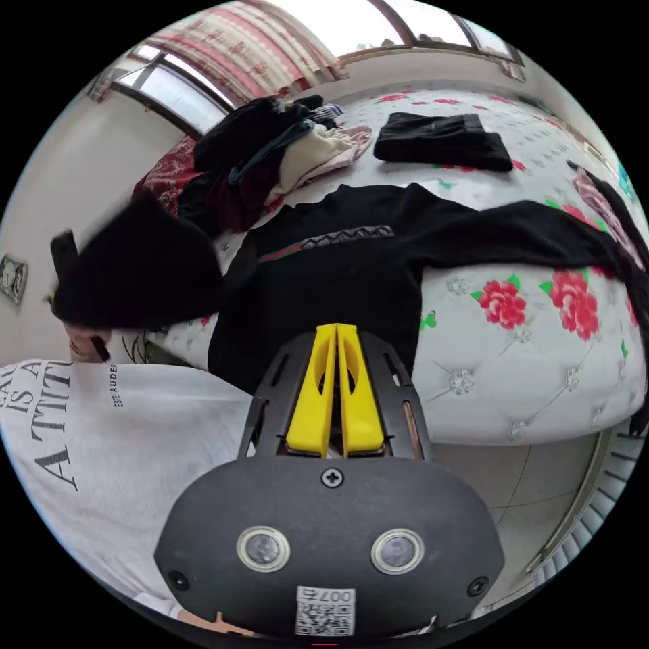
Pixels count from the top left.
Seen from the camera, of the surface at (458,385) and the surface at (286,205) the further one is the surface at (286,205).
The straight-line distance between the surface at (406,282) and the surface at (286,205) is 510 millimetres.
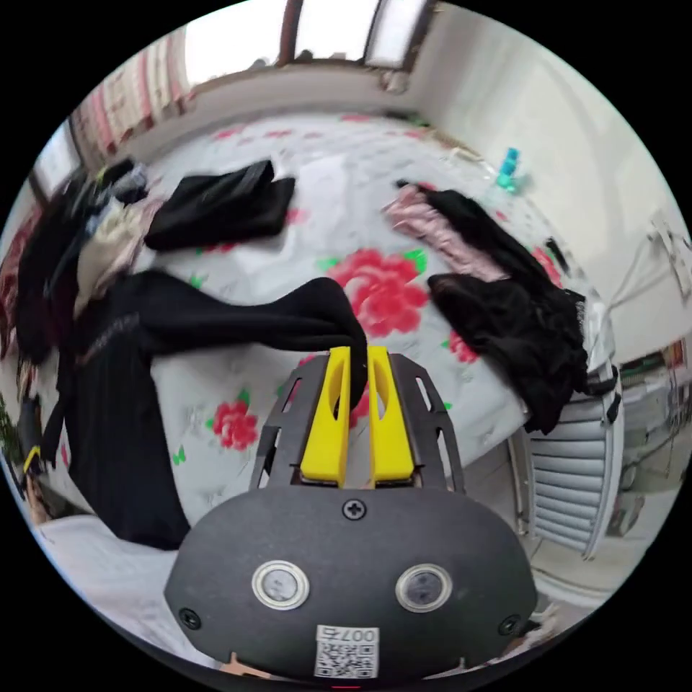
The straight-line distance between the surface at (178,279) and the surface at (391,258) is 540 millimetres.
